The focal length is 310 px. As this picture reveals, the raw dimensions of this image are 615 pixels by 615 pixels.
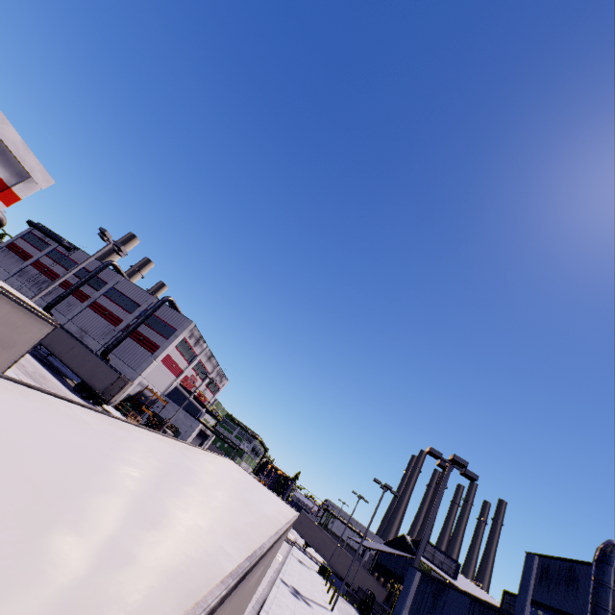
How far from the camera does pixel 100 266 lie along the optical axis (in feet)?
165

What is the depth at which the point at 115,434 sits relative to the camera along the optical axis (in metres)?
3.63

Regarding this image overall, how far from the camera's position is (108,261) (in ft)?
167

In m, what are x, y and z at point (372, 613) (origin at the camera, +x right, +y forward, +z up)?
(6.86, 32.50, -32.35)

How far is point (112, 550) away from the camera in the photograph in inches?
64.2

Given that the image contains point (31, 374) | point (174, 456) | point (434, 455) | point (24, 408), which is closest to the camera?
point (24, 408)

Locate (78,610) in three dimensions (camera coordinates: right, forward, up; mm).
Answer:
(-865, 1161, -1145)

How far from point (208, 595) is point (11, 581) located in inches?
44.1

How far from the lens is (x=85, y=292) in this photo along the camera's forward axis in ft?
163

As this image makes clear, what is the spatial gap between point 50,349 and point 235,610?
42266 mm

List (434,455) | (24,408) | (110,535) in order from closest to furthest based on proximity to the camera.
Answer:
1. (110,535)
2. (24,408)
3. (434,455)

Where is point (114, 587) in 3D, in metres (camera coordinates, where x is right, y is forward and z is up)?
(-0.87, 1.40, -1.27)

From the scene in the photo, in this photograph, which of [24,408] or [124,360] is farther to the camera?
[124,360]

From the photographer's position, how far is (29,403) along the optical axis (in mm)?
2701

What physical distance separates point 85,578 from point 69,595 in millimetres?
140

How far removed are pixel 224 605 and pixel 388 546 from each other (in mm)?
65391

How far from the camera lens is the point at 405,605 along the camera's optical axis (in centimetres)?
1148

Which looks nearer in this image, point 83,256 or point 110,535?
point 110,535

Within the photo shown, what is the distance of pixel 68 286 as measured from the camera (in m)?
50.3

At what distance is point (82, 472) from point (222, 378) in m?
65.0

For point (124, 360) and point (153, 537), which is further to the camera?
point (124, 360)

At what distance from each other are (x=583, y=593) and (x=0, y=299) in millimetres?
27925

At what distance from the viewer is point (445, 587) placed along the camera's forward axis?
32.3 feet
